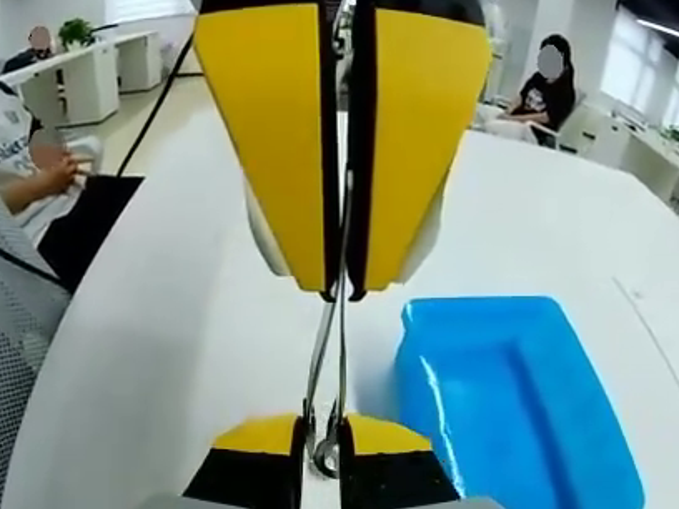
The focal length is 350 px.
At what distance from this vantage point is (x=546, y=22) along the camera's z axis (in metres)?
2.877

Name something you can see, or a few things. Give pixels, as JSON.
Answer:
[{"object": "metal tweezers", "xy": [327, 383]}]

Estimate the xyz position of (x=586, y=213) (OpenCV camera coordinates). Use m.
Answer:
(0.401, -0.066, 0.466)

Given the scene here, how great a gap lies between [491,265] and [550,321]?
0.394ft

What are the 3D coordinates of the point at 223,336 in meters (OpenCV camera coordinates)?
(-0.078, 0.056, 0.224)

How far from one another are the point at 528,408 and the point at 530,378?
0.024 metres

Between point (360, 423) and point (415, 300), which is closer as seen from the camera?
point (360, 423)

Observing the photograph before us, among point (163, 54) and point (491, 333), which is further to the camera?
point (163, 54)

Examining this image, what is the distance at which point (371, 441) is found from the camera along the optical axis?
84mm

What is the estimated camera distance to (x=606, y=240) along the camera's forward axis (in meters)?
0.410

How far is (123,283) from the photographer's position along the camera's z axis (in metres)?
0.244

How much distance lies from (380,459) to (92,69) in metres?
3.545

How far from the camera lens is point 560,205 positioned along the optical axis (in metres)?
0.467

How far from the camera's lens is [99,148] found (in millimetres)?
802

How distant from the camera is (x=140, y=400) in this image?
17.5cm

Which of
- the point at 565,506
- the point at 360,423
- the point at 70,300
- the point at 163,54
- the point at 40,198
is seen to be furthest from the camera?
the point at 163,54

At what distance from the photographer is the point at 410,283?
0.291 meters

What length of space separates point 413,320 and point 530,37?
4.665 meters
